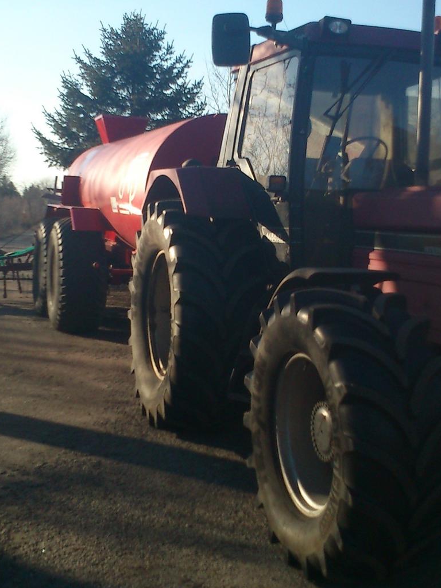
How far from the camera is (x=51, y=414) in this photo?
6055 mm

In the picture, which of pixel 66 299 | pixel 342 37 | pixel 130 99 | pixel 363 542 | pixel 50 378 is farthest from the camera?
pixel 130 99

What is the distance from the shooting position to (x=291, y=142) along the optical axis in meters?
4.79

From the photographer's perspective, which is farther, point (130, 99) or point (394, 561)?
point (130, 99)

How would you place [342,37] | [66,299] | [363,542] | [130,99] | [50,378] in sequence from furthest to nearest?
[130,99]
[66,299]
[50,378]
[342,37]
[363,542]

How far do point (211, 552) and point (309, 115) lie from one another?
2.57m

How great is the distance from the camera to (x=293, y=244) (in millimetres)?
4800

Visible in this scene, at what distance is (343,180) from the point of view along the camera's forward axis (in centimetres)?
470

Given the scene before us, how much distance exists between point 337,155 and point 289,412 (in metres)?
1.69

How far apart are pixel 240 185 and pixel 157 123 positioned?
72.9 ft

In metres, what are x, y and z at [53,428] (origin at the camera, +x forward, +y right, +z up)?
(5.69, -1.19, -0.95)

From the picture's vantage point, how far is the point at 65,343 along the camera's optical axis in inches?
357

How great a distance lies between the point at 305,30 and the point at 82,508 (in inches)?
120

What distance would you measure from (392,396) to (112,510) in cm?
184

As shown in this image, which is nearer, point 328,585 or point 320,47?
point 328,585

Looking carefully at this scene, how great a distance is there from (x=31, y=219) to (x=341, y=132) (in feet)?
173

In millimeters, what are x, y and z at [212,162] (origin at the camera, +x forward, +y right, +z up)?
(7955, -84, 1327)

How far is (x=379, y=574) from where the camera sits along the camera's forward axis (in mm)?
3179

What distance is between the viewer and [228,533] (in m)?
3.98

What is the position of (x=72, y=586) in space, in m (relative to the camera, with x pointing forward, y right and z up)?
(3.41, -0.63, -1.24)

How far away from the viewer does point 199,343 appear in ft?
16.4

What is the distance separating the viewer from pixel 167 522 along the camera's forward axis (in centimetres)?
409

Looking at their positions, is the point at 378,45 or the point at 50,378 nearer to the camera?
the point at 378,45
